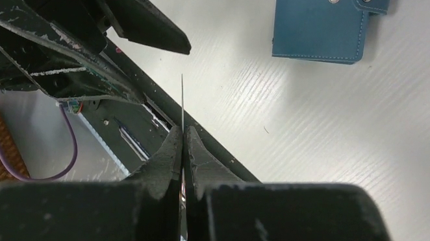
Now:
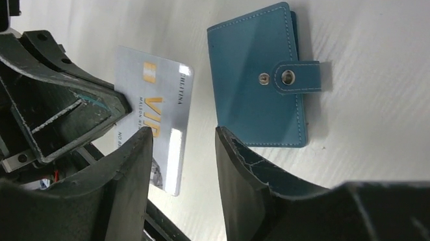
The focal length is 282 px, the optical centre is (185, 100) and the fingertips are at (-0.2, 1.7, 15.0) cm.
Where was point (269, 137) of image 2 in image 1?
[327, 51]
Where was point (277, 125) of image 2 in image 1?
[338, 40]
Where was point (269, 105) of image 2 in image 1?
[334, 22]
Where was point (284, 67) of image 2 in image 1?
out of view
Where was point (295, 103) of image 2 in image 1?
[360, 22]
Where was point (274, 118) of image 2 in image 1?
[336, 34]
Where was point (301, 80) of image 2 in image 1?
[376, 0]
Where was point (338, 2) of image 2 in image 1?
out of view
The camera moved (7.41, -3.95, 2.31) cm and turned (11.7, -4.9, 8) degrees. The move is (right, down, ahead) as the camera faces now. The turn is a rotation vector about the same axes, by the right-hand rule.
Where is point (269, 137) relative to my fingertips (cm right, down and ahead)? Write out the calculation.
Same point in image 1: (327, 51)
Lens distortion: small
Corrected for the turn = (327, 51) rotated by (-11.7, 4.9, -8) degrees = (351, 87)
Parallax in x = 351 - 269 = 82 px
Pixels from centre = 351 - 185 = 166 px
Depth = (focal length * move right - pixels from centre * move ahead) / parallax = (282 * 7.41 - 166 * 2.31) / 82 = (2089.62 - 383.46) / 82 = 1706.16 / 82 = 20.8 cm
Right of the camera = (x - centre x) * depth / focal length = (269 - 185) * 20.8 / 282 = 6.2 cm
Down from the camera = (y - centre y) * depth / focal length = (137 - 100) * 20.8 / 282 = 2.7 cm
Offset = (right, down, depth) - fingertips = (6.2, 2.7, 20.8) - (-0.2, 1.7, 15.0) = (6.4, 1.0, 5.8) cm
Between the fingers? no
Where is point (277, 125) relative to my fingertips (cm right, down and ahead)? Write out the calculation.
Same point in image 1: (338, 40)
Lens distortion: small
Corrected for the turn = (338, 40) rotated by (-11.7, 4.9, -8) degrees = (359, 74)
Parallax in x = 359 - 277 = 82 px
Pixels from centre = 359 - 185 = 174 px
Depth = (focal length * move right - pixels from centre * move ahead) / parallax = (282 * 7.41 - 174 * 2.31) / 82 = (2089.62 - 401.94) / 82 = 1687.68 / 82 = 20.6 cm
Right of the camera = (x - centre x) * depth / focal length = (277 - 185) * 20.6 / 282 = 6.7 cm
Down from the camera = (y - centre y) * depth / focal length = (125 - 100) * 20.6 / 282 = 1.8 cm
Offset = (right, down, depth) - fingertips = (6.7, 1.8, 20.6) - (-0.2, 1.7, 15.0) = (6.9, 0.1, 5.6) cm
Between the fingers? no
